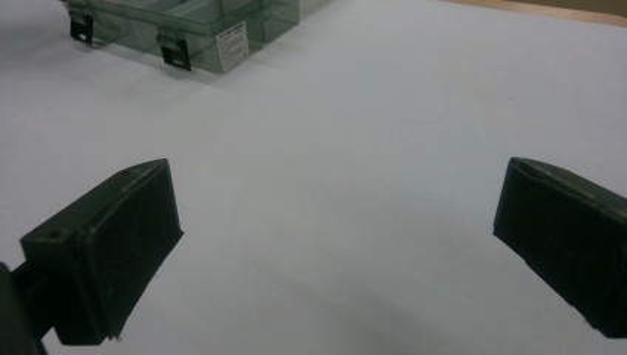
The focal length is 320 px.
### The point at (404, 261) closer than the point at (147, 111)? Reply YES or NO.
YES

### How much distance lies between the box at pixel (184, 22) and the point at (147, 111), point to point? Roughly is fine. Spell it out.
Seventy-one millimetres

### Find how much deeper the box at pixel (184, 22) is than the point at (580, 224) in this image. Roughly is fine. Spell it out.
One hundred seventy millimetres

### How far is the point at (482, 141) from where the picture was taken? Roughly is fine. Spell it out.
Two hundred one millimetres

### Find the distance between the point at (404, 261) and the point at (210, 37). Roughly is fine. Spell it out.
Two hundred seven millimetres

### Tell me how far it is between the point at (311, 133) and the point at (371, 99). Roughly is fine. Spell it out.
Fifty-eight millimetres

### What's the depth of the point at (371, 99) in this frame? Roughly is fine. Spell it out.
Two hundred thirty-six millimetres

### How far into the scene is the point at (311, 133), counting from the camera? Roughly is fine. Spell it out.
Two hundred eleven millimetres

